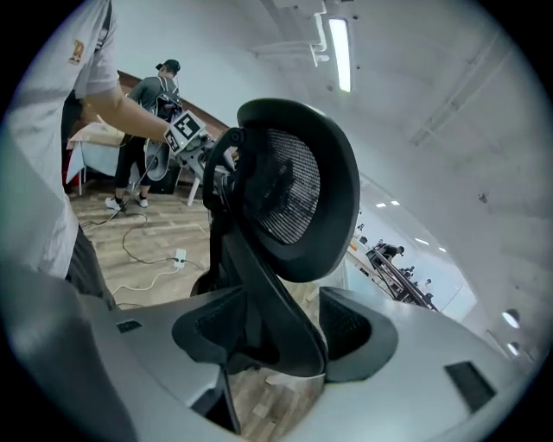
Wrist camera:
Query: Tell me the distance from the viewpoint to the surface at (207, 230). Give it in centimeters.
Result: 227.7
